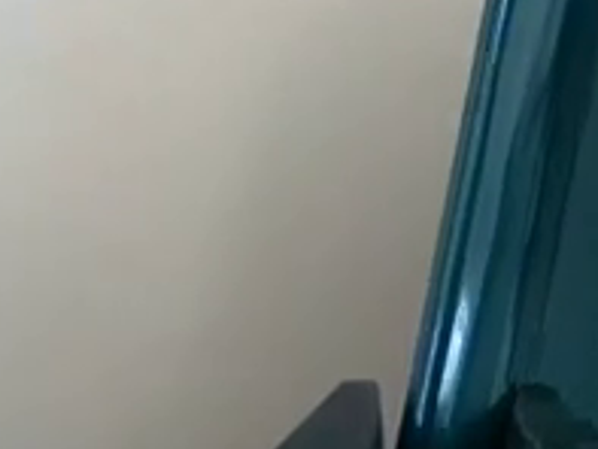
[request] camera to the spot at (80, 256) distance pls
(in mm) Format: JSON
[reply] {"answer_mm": 190}
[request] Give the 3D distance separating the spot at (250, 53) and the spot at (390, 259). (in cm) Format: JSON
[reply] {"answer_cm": 5.1}
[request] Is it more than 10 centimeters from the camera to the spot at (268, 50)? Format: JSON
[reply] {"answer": true}
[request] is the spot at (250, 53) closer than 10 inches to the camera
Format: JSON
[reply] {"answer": true}
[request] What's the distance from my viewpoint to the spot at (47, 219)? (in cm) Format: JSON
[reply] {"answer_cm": 19.1}
